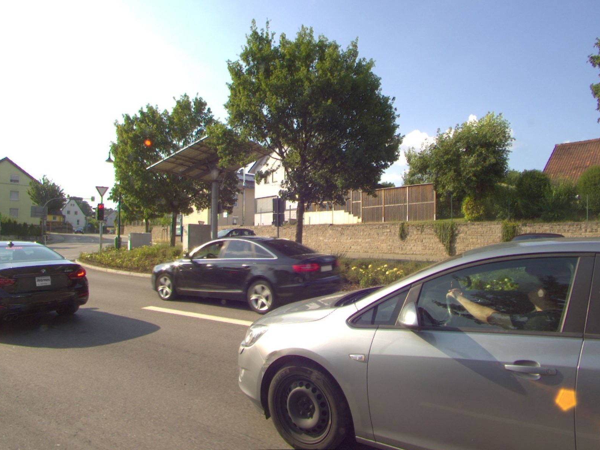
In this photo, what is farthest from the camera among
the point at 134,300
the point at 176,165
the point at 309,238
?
the point at 309,238

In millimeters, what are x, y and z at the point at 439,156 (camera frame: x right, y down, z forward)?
(7959, -3725, 21148)

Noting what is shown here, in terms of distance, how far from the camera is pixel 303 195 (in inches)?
472

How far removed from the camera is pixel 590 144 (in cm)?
3644

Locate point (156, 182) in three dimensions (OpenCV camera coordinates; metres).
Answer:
(-6.89, -1.99, 17.70)

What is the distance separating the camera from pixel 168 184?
21.4 m

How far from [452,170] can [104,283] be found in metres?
17.8

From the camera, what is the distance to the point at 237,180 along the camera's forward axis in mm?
20281

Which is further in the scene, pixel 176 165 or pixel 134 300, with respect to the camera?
pixel 176 165

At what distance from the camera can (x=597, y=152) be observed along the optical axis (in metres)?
34.7

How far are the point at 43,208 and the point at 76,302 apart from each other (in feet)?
179

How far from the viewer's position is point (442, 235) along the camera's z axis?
22.2 m

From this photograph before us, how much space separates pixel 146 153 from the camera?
1754 centimetres

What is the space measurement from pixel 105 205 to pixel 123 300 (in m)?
19.6

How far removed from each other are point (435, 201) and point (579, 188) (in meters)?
8.00

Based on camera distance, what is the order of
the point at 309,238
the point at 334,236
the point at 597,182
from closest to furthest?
the point at 597,182
the point at 334,236
the point at 309,238

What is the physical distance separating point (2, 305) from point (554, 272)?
6725 mm

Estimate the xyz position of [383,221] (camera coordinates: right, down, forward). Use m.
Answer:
(6.35, -0.26, 28.12)

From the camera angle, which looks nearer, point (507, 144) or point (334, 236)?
point (507, 144)

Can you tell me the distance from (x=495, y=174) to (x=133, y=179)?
2041cm

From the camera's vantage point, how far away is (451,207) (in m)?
27.2

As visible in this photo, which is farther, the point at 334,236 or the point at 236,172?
the point at 334,236

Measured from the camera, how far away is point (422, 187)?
25.9 meters
